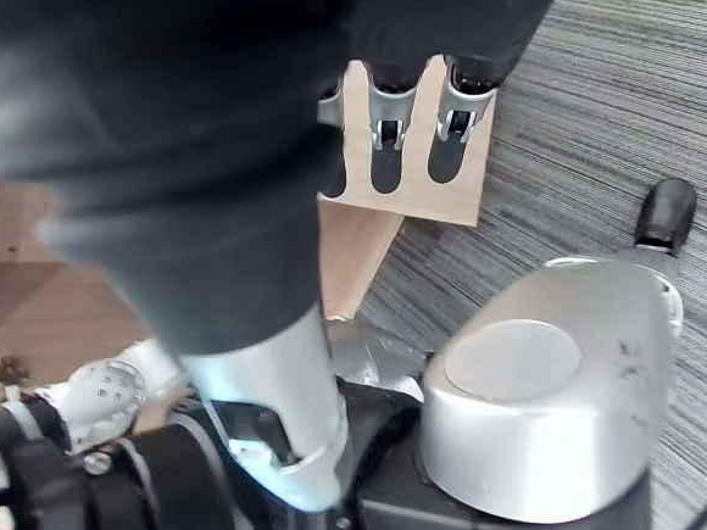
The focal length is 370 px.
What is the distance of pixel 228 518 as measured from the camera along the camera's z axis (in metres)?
0.149

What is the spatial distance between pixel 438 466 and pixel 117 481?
0.129m

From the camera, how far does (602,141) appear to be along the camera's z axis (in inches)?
26.44

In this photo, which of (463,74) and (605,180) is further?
(605,180)

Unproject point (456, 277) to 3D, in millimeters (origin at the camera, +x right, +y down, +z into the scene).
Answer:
(233, 28, 848)

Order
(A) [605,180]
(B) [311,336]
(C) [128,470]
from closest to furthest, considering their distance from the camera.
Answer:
(B) [311,336] < (C) [128,470] < (A) [605,180]

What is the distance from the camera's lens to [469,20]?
7.4cm

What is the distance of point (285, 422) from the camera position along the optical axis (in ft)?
0.358

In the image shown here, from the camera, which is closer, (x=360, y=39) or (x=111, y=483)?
(x=360, y=39)

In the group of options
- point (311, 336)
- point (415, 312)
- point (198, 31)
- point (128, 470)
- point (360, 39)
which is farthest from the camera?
point (415, 312)

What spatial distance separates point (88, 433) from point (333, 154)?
393 millimetres

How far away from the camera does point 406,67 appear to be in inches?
5.28

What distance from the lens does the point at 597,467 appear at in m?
0.127

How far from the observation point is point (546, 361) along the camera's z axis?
0.460 feet

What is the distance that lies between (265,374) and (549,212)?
0.757 m

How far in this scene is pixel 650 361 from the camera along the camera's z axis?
150mm

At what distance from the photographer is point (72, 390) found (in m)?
0.334

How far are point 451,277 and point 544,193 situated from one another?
0.836 feet

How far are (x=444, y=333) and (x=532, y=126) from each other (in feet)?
1.551

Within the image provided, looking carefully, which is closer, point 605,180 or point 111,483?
point 111,483

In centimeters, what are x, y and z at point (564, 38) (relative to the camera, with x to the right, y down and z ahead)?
(39.7, -42.7, 71.5)

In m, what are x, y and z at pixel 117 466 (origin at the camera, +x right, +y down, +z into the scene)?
(-0.098, 0.083, 0.148)

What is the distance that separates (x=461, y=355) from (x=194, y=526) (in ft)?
0.415
